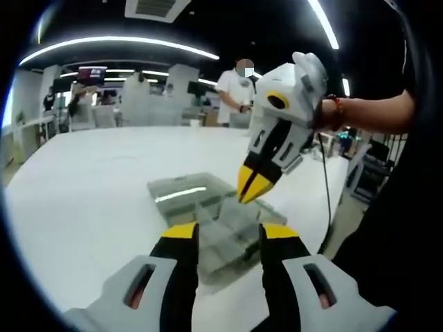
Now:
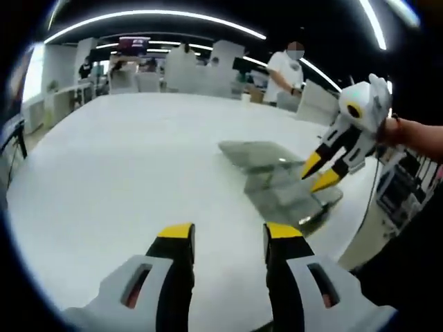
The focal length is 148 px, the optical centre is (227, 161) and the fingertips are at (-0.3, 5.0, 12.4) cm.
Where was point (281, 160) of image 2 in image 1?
[226, 188]
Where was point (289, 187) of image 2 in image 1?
[237, 214]
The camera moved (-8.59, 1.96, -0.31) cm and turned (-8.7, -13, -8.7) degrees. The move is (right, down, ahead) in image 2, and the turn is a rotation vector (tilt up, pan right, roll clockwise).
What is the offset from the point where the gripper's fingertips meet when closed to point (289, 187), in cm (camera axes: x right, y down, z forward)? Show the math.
In image 1: (237, 214)
Lens distortion: too large to triangulate
Depth ≈ 27.9 cm
Right of the camera ≈ 12.7 cm
Down from the camera ≈ 5.5 cm
Offset = (right, down, depth) - fingertips = (12.7, 5.5, 27.9) - (-0.3, 5.0, 12.4) = (13.0, 0.5, 15.5) cm
Would the fingertips close on that exact spot? no
